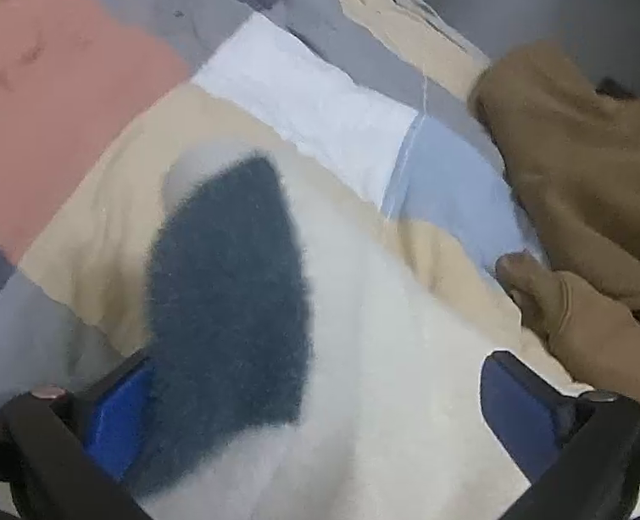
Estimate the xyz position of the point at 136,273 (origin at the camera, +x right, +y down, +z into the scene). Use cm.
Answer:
(-10.1, 0.8, 34.1)

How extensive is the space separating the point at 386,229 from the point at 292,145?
0.102m

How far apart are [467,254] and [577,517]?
1.474 ft

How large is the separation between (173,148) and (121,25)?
148mm

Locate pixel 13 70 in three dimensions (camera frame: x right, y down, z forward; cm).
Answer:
(-21.0, -12.6, 38.7)

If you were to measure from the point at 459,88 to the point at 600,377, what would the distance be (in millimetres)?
448

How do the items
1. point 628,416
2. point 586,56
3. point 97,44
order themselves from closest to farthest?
point 628,416 < point 97,44 < point 586,56

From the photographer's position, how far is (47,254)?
31.1 centimetres

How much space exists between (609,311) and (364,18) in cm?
48.1

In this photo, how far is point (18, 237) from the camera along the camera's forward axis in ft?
1.003

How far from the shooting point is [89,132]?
0.384 metres

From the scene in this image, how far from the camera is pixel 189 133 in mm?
442

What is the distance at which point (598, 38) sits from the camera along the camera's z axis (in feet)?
7.610

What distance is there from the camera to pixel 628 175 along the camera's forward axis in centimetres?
59.9

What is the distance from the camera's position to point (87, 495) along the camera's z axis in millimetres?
73

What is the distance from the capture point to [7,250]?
0.298 meters

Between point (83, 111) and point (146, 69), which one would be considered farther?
point (146, 69)

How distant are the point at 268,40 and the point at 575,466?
0.586 meters

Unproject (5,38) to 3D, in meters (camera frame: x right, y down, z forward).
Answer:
(-0.229, -0.157, 0.403)

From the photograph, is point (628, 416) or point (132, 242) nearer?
point (628, 416)

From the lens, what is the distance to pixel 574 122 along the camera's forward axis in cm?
68.7

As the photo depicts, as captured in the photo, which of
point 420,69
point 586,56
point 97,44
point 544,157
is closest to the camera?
point 97,44

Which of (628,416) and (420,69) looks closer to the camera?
(628,416)
